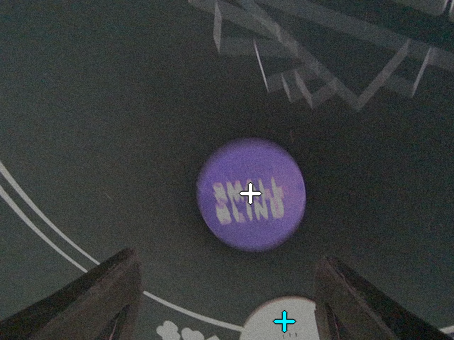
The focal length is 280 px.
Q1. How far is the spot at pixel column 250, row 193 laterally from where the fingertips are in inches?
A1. Looks like 0.3 in to the right.

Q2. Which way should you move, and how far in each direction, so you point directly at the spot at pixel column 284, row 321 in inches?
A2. 1.0 in to the right and 1.8 in down, then it's aligned.

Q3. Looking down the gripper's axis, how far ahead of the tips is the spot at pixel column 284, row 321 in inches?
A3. Around 0.5 in to go.

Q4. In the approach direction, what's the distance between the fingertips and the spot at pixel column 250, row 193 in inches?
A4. About 1.3 in.

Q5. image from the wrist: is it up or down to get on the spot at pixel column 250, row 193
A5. It's up.

